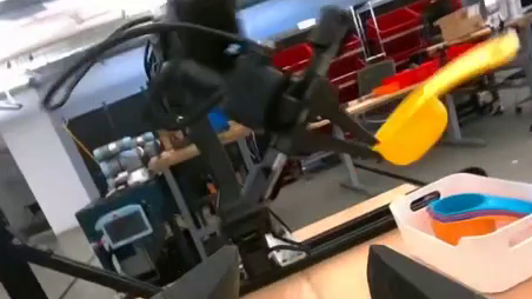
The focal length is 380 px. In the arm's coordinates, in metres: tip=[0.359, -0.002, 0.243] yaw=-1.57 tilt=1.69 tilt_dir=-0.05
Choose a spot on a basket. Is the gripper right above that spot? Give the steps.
Basket: pixel (499, 236)
Where the gripper would land: below the picture
Gap right in the picture ≈ 0.189 m
Gap up in the picture ≈ 0.283 m
Picture right, in the arm's axes = (cos(yaw), sin(yaw)) = (cos(-1.57), sin(-1.57)) = (0.001, -1.000)
Picture up, in the arm's axes = (-sin(yaw), cos(yaw)) = (1.000, 0.001)
Move = gap right * picture right + gap up * picture up = 0.189 * (0.001, -1.000) + 0.283 * (1.000, 0.001) = (0.283, -0.189) m
New position = tip + move = (0.359, -0.002) + (0.283, -0.189) = (0.642, -0.191) m
Distance to move = sqrt(0.283^2 + (-0.189)^2) = 0.340 m
Lined up (within 0.02 m)? 0.340 >= 0.02, so no
